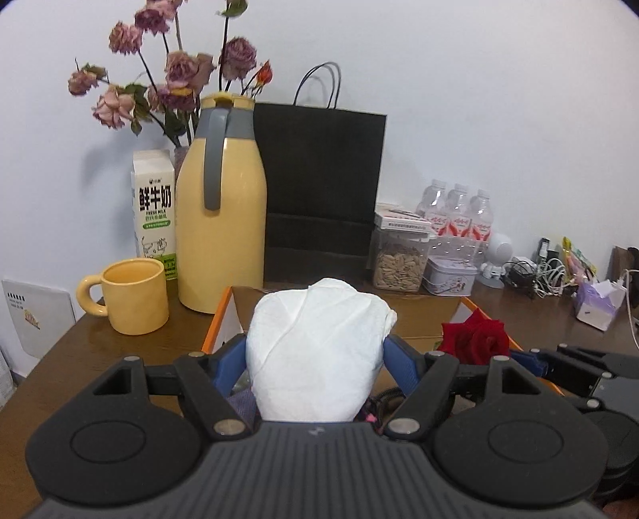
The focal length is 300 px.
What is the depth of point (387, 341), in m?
0.136
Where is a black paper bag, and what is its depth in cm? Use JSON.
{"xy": [320, 180], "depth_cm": 50.9}
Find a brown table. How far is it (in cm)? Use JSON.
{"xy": [80, 351], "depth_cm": 28.0}
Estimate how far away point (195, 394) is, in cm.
7.3
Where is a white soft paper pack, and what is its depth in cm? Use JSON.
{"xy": [316, 351], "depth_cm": 12.3}
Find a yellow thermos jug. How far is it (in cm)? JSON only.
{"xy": [222, 208], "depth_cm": 36.6}
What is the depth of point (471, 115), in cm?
57.2
